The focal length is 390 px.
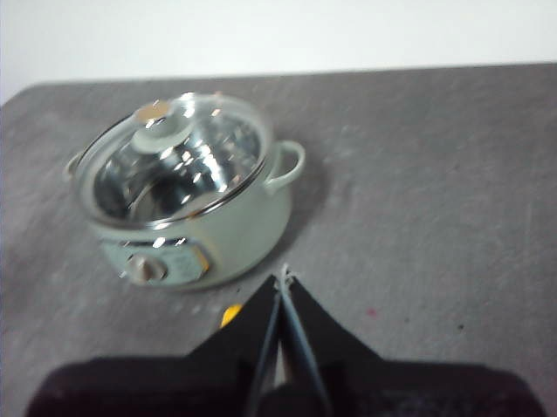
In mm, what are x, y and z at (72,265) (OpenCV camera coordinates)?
(-286, 79, 554)

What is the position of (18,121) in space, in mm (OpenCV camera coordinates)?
(-569, -191, 875)

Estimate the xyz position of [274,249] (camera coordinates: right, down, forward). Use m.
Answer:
(-0.005, 0.053, 0.509)

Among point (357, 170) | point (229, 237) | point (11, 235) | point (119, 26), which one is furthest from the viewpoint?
point (119, 26)

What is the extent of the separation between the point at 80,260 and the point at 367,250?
0.39 metres

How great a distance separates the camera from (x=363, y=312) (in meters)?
0.43

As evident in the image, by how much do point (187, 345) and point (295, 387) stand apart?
1.228 feet

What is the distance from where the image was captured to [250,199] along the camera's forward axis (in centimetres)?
41.3

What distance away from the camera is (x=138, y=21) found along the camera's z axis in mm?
813

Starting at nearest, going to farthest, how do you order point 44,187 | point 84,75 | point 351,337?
point 351,337
point 44,187
point 84,75

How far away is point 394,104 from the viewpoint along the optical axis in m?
0.67

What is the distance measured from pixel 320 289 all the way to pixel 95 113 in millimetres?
648

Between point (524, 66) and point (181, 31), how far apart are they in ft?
2.12

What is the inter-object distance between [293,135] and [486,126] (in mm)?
297

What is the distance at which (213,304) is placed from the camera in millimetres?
470

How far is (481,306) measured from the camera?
1.334 feet

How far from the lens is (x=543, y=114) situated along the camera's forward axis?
0.58 m

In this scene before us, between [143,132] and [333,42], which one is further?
[333,42]

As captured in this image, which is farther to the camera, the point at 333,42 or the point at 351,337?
the point at 333,42

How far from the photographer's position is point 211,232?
1.321ft

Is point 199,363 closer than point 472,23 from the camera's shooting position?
Yes

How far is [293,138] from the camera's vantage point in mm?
662

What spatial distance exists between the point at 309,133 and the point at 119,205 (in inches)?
12.71
